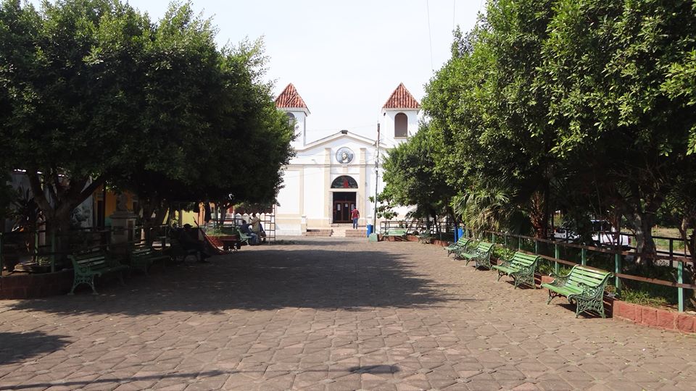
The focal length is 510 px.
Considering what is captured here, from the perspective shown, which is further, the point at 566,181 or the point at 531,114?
the point at 566,181

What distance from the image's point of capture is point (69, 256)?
944 centimetres

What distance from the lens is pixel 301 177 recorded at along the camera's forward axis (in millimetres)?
43812

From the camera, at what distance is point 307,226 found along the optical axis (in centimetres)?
4269

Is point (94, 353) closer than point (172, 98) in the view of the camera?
Yes

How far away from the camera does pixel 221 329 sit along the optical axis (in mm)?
7078

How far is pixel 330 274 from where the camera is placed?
43.5ft

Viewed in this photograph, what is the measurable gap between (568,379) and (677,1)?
4.37 metres

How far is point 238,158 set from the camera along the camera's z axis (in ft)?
42.1

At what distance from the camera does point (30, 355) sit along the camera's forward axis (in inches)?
228

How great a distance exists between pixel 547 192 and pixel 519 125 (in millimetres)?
4779

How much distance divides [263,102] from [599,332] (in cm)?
974

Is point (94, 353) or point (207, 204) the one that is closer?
point (94, 353)

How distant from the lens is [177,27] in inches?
402

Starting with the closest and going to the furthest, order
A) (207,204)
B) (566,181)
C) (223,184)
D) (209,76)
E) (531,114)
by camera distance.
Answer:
(531,114)
(209,76)
(566,181)
(223,184)
(207,204)

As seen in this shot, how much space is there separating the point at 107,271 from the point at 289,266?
20.1 ft

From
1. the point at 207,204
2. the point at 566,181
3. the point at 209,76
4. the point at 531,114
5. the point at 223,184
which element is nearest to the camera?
the point at 531,114

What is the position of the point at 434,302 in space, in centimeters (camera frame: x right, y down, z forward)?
(161, 198, 938)

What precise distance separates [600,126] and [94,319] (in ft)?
25.5

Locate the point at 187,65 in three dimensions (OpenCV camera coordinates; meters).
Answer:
(-2.97, -2.41, 9.37)

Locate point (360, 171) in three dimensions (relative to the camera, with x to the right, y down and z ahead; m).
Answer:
(1.10, -2.10, 43.69)

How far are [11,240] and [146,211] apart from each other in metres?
4.16

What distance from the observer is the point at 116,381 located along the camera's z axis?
4.93 metres
